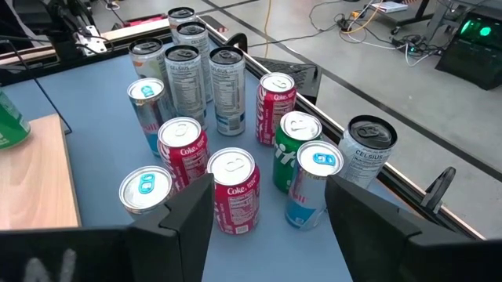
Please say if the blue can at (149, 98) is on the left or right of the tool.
For alignment with the blue can at (149, 98), the direction of travel is left.
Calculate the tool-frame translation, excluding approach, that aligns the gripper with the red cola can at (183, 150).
To line the gripper up with the red cola can at (183, 150) in its own frame, it should move 9.8 cm left and 6.3 cm down.
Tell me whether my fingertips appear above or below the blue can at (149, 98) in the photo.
In the photo, the fingertips are below the blue can at (149, 98).
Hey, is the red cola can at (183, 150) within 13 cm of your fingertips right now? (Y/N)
N
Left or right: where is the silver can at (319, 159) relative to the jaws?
The lateral correction needed for the silver can at (319, 159) is to the right.
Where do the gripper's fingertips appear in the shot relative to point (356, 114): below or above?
The gripper's fingertips appear below point (356, 114) in the shot.
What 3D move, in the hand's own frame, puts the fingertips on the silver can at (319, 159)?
In the end effector's own frame, reaching the silver can at (319, 159) takes a move of 6.2 cm right, 6.2 cm down and 16.4 cm forward.
